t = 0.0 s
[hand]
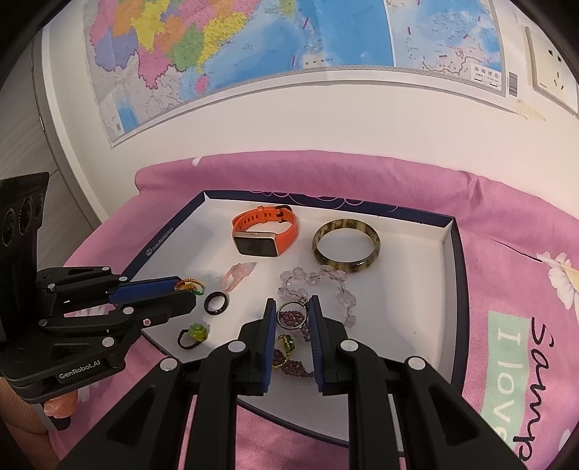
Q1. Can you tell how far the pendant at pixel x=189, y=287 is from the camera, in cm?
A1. 14.8cm

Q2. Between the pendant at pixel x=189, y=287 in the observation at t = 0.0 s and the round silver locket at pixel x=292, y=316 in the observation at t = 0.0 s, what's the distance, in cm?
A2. 7.7cm

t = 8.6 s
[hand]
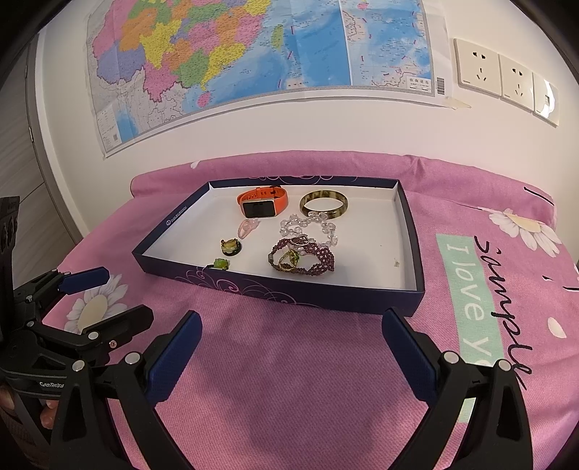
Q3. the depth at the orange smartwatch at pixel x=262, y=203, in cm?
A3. 26.8cm

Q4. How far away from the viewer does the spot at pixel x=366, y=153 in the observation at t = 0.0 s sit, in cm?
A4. 24.8cm

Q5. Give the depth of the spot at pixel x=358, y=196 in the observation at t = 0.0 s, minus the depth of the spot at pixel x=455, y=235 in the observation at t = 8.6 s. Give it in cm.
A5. 5.9cm

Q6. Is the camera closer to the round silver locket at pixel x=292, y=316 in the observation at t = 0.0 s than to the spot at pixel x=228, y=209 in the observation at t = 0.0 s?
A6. yep

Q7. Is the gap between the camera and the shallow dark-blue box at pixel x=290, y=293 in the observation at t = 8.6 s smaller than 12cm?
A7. nope

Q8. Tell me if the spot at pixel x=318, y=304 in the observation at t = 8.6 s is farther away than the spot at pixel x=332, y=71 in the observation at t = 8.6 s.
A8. nope

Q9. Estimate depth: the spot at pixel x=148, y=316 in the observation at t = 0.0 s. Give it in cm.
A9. 10.8cm

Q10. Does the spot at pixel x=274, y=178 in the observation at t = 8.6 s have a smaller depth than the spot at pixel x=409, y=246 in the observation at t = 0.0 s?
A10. nope

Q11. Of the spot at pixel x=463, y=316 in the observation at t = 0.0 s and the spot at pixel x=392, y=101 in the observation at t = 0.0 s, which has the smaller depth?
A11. the spot at pixel x=463, y=316 in the observation at t = 0.0 s

